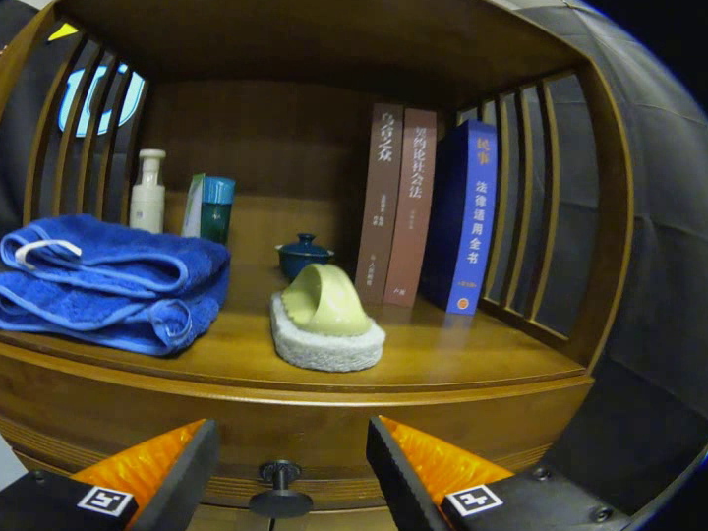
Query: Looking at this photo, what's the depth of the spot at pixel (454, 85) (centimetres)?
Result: I'd estimate 39.2 cm.
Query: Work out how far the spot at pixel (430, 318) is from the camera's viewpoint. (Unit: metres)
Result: Looks like 0.336 m.
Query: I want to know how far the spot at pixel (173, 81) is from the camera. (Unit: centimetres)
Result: About 38.6 cm from the camera.
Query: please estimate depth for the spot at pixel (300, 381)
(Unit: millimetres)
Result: Roughly 164 mm from the viewpoint.
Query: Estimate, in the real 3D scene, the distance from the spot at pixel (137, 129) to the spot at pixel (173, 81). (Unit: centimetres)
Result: Roughly 11.9 cm in a straight line.
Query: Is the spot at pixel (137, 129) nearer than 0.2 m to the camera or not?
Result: no
